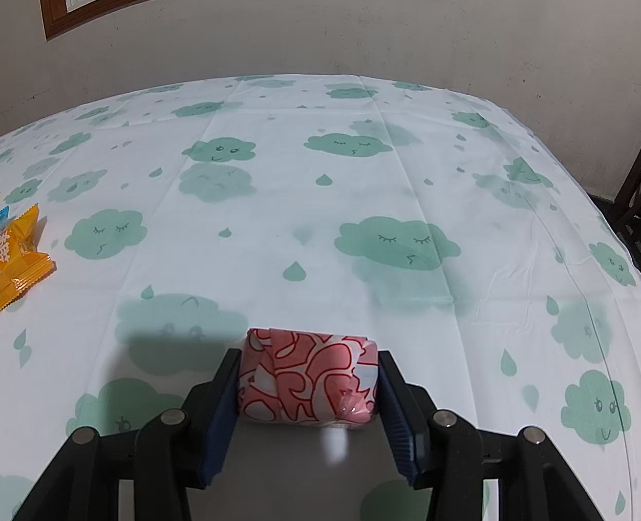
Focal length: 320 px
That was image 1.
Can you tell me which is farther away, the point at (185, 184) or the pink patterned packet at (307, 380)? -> The point at (185, 184)
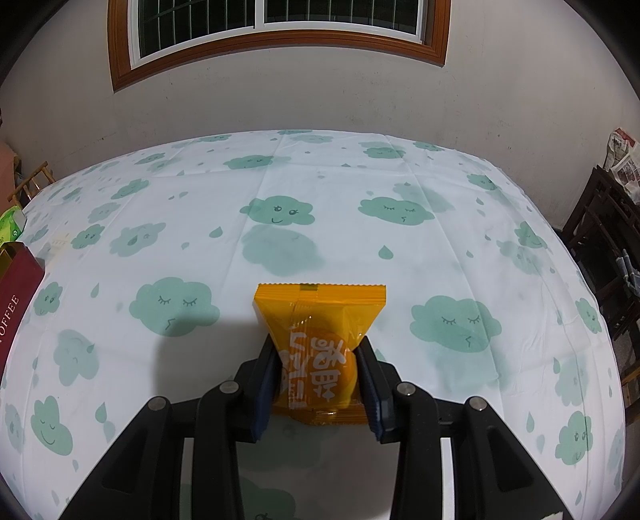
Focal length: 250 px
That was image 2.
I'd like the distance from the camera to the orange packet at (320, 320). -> Approximately 10.3 cm
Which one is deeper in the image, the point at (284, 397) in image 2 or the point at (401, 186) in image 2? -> The point at (401, 186) in image 2
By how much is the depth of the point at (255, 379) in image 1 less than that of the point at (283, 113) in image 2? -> 77.0 cm
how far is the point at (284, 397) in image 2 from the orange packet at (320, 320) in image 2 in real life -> Approximately 3.6 cm
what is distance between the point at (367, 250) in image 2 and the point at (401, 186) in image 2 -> Approximately 12.1 cm
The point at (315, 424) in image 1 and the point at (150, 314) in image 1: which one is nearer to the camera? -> The point at (315, 424) in image 1
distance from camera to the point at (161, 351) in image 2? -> Approximately 12.1 cm
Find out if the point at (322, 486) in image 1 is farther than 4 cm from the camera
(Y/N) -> Y
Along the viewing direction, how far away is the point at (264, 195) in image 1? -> Approximately 20.2 cm
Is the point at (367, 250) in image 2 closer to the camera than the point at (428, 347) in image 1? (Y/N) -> N
